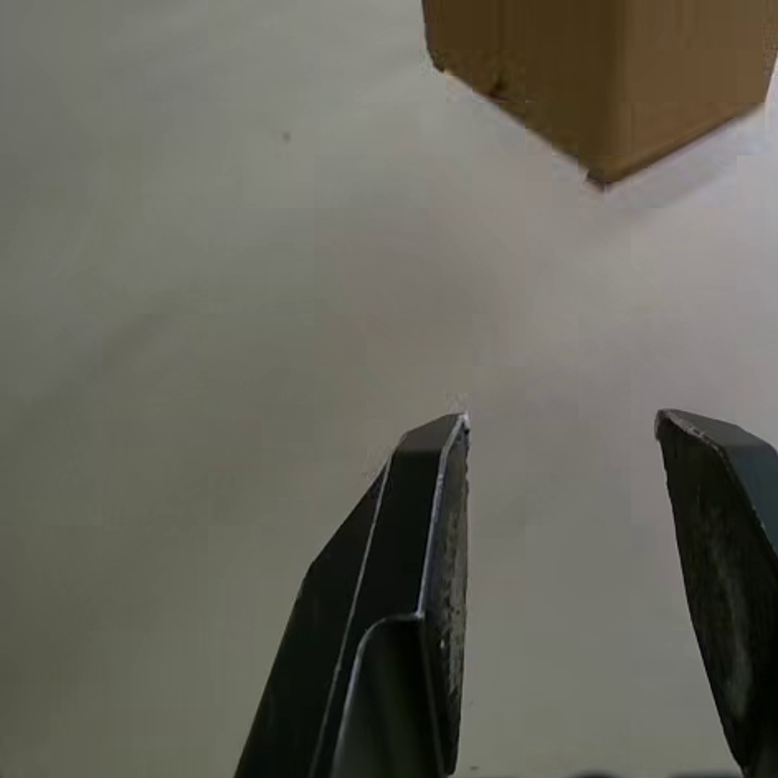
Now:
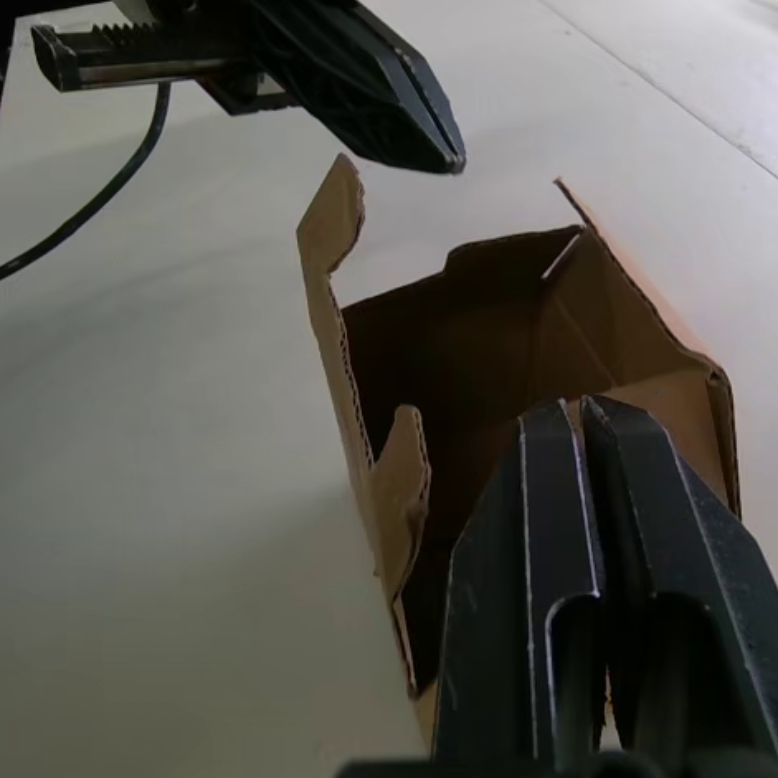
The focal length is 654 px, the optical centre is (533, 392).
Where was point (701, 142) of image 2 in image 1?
out of view
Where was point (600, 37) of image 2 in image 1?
out of view
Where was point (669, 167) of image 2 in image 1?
out of view
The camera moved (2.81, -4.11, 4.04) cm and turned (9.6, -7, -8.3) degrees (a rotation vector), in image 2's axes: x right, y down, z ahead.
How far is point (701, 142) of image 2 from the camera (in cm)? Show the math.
Match in image 1: out of view, so can't triangulate
Depth ≈ 33.7 cm
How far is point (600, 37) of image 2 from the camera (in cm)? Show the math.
Match in image 1: out of view, so can't triangulate
Depth ≈ 43.3 cm
